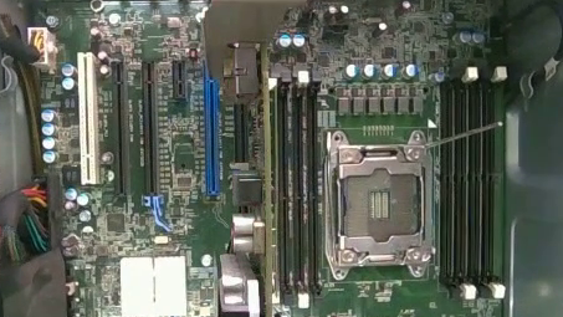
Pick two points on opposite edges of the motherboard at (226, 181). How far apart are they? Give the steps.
Real size ≈ 31.0 cm
Opposite edges: (49, 180), (500, 183)
Size in pixels = √((500 − 49)² + (183 − 180)²) = 451 px
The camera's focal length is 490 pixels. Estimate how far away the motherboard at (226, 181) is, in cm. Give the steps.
Depth = focal length × real size / size in pixels = 490 × 31.0 / 451 = 33.7 cm
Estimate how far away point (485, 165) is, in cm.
33.8
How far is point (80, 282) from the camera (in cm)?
33.7
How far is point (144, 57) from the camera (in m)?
0.331
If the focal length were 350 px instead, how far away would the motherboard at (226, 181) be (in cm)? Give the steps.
Depth = focal length × real size / size in pixels = 350 × 31.0 / 451 = 24.1 cm
